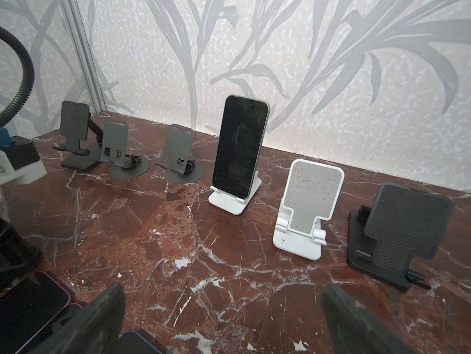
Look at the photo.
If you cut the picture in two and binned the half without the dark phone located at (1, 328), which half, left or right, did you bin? right
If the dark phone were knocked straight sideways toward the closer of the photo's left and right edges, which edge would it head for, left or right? left
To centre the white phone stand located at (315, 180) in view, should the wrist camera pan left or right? right
